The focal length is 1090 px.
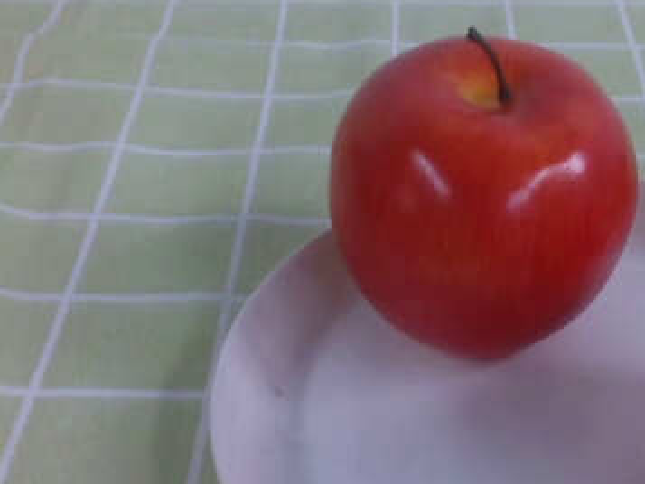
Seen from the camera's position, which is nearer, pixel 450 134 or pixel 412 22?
pixel 450 134

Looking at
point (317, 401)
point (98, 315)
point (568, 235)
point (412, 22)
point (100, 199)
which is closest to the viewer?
point (568, 235)

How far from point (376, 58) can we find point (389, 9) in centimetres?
4.4

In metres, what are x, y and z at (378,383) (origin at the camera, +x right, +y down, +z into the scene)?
(0.015, 0.039, 0.295)

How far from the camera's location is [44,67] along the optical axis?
1.475ft

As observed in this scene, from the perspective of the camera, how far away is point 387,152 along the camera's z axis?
0.870 feet

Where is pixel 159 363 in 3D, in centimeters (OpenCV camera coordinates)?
(-4.6, 3.5, 31.0)

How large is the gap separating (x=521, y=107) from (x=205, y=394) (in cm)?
11.5

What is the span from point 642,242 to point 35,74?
0.248m

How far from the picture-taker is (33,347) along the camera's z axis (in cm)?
31.7

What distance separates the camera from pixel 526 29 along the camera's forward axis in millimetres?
464

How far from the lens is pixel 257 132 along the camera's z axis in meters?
0.407

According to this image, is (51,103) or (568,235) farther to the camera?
(51,103)

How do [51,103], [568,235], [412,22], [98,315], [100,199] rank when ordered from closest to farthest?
1. [568,235]
2. [98,315]
3. [100,199]
4. [51,103]
5. [412,22]

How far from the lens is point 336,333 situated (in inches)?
12.16

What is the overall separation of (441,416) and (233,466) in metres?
0.060

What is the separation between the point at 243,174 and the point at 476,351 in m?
0.134

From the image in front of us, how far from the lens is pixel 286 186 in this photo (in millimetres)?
378

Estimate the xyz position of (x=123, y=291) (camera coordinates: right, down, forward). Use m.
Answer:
(-0.060, 0.015, 0.336)

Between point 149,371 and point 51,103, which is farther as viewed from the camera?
point 51,103

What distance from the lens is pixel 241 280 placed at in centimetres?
33.8

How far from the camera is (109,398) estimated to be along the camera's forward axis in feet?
0.984

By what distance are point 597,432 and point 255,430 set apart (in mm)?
89
